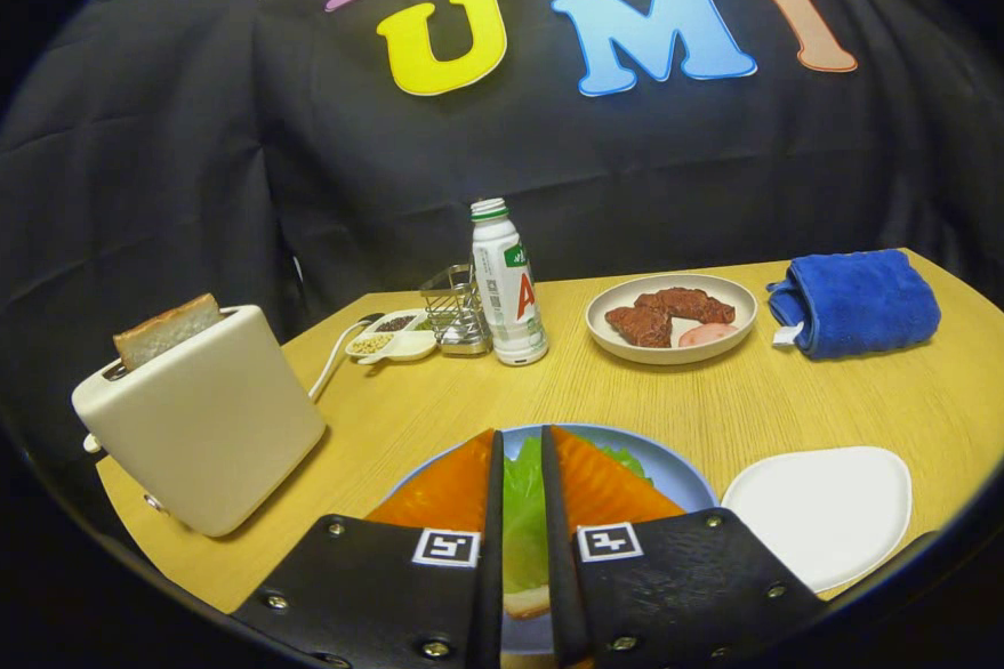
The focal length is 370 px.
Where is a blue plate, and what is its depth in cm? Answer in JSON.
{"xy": [675, 481], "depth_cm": 17.9}
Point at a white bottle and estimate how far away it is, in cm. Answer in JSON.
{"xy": [506, 287], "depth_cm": 38.7}
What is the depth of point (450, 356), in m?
0.47
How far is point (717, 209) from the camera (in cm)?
61.8
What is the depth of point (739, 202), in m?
0.60
